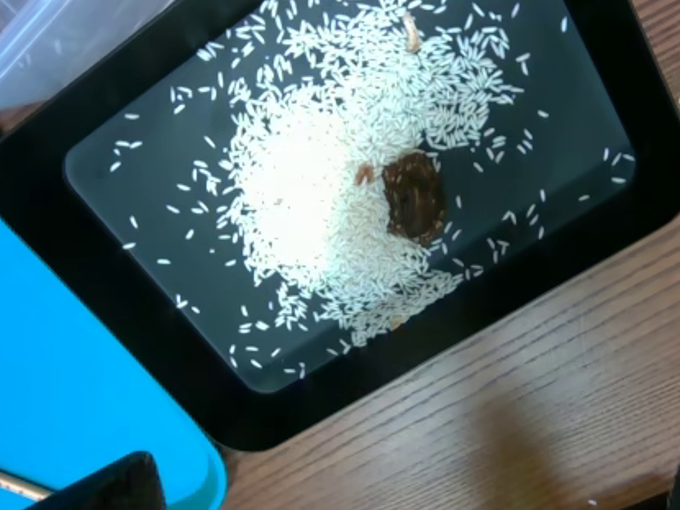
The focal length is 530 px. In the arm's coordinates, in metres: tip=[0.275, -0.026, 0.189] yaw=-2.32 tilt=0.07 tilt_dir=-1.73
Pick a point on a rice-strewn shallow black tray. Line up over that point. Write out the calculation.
Rice-strewn shallow black tray: at (608, 161)
Spot straight below the gripper: (393, 220)
Error right in the picture ≈ 0.109 m
Error up in the picture ≈ 0.026 m
Picture right, in the arm's axes = (cos(yaw), sin(yaw)) = (cos(-2.32), sin(-2.32)) = (-0.681, -0.732)
Picture up, in the arm's axes = (-sin(yaw), cos(yaw)) = (0.732, -0.681)
Move = error right × picture right + error up × picture up = 0.109 × (-0.681, -0.732) + 0.026 × (0.732, -0.681) = (-0.055, -0.097) m
Target = tip + move = (0.275, -0.026) + (-0.055, -0.097) = (0.220, -0.123) m
Distance to move = √((-0.055)² + (-0.097)²) = 0.112 m
Lined up already (within 0.02 m)? 0.112 ≥ 0.02, so no
